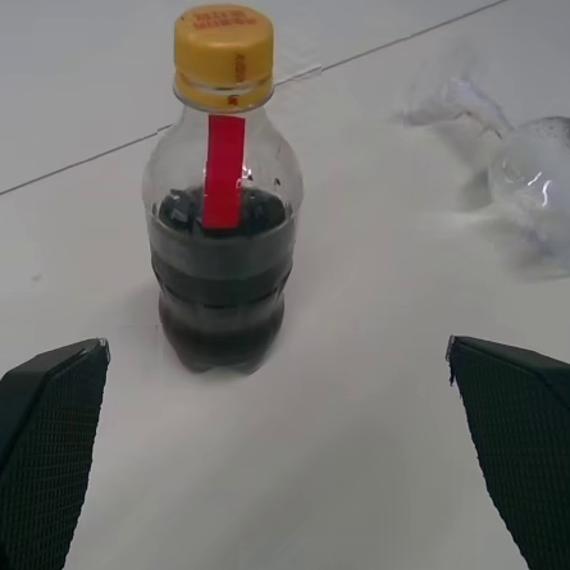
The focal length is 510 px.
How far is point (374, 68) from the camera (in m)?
0.43
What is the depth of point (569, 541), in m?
0.07
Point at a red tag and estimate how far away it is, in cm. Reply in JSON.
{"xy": [223, 168], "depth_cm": 15.6}
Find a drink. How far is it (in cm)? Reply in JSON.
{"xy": [218, 278], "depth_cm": 18.9}
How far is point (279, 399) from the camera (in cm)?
24.6
